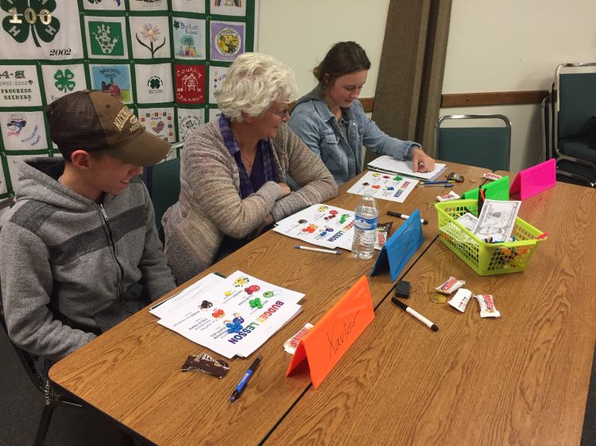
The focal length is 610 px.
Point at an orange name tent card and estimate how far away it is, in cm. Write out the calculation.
Position in the image: (335, 332)
Endpoints: (288, 375), (369, 289)
Span in pixels = √((369 − 288)² + (375 − 289)²) = 118 px
Actual span ≈ 22.8 cm
Depth = focal length × actual span ÷ span in pixels = 610 × 22.8 ÷ 118 = 117.9 cm
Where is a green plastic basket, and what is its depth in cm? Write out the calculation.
Position in the image: (482, 249)
Endpoints: (439, 222), (530, 259)
Span in pixels = √((530 − 439)² + (259 − 222)²) = 98 px
Actual span ≈ 23.9 cm
Depth = focal length × actual span ÷ span in pixels = 610 × 23.9 ÷ 98 = 148.8 cm
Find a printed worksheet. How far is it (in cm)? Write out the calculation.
Position in the image: (234, 313)
Endpoints: (158, 323), (303, 296)
Span in pixels = √((303 − 158)² + (323 − 296)²) = 147 px
Actual span ≈ 31.0 cm
Depth = focal length × actual span ÷ span in pixels = 610 × 31.0 ÷ 147 = 128.6 cm
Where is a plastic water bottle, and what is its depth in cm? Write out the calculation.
Position in the image: (365, 226)
Endpoints: (361, 258), (369, 189)
Span in pixels = √((369 − 361)² + (258 − 189)²) = 69 px
Actual span ≈ 17.6 cm
Depth = focal length × actual span ÷ span in pixels = 610 × 17.6 ÷ 69 = 155.6 cm
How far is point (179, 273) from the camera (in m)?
1.759
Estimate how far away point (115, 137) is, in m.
1.295
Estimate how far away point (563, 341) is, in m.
1.259
